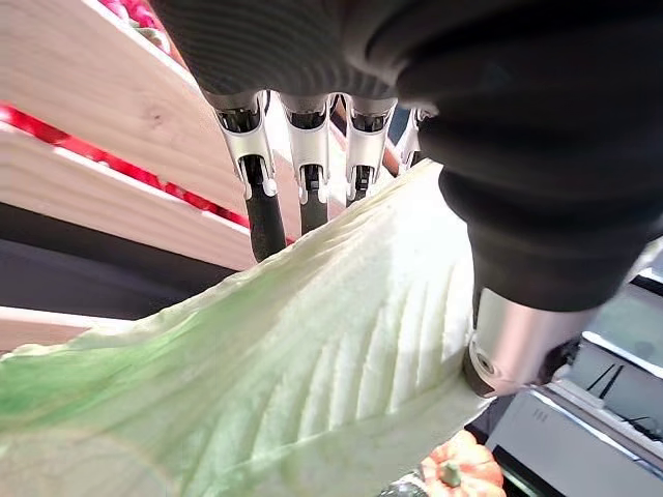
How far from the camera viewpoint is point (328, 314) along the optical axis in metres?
0.116

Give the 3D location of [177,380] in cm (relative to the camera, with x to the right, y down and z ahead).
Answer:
(-5.4, 3.8, 10.9)

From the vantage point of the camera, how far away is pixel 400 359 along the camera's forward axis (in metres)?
0.109

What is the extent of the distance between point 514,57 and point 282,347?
97mm

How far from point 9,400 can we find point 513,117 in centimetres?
16.3

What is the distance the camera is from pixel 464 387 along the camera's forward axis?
106 millimetres

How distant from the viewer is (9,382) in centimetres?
11.0

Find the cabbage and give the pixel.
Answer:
(312, 382)

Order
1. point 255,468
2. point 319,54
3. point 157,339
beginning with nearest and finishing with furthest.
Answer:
point 319,54, point 255,468, point 157,339

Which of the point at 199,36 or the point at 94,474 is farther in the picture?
the point at 94,474

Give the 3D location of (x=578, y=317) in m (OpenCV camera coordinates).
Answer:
(0.052, 0.011, 0.071)

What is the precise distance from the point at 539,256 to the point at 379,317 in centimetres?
6.3

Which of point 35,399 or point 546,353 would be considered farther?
point 35,399

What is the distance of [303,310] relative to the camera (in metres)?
0.117

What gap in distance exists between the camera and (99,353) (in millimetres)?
119

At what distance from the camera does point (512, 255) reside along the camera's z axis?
0.213 feet

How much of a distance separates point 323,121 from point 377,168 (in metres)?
0.037

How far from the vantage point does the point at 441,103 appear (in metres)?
0.056
